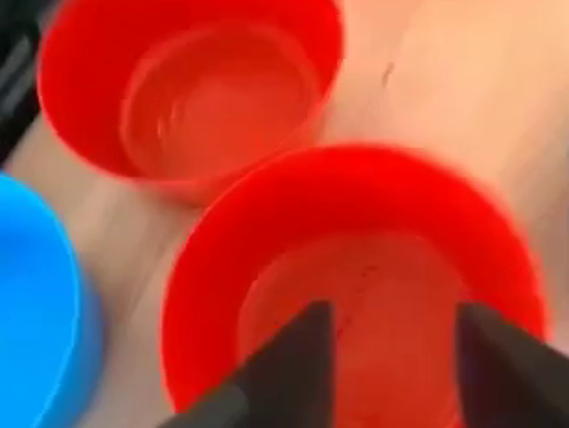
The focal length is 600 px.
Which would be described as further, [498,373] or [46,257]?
[46,257]

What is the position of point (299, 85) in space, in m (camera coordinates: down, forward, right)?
(-0.068, 0.330, 0.009)

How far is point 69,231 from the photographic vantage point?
313 mm

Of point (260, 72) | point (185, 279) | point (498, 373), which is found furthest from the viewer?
point (260, 72)

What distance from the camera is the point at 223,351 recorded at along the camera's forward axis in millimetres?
248

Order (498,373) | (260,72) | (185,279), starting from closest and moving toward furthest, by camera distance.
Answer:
(498,373) → (185,279) → (260,72)

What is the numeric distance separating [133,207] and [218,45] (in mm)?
108

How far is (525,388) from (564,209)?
22.5 centimetres

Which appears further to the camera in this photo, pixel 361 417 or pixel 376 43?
pixel 376 43

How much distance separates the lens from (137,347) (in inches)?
10.81

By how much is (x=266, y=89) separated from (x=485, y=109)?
11.7cm

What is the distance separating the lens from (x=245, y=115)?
326 mm

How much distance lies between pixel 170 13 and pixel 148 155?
0.281 ft

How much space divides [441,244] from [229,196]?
9.7cm

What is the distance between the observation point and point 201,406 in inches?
2.69

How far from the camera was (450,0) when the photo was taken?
35.6 cm

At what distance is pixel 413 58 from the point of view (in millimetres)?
336

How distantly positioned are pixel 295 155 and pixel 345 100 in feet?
0.311

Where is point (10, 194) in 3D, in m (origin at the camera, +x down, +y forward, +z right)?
(-0.008, 0.275, -0.119)

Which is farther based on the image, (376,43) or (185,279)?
(376,43)

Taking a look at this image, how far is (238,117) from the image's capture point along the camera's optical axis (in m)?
0.326

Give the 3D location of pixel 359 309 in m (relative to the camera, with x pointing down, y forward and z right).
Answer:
(0.042, 0.262, 0.034)

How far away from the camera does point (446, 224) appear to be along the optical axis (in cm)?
25.7
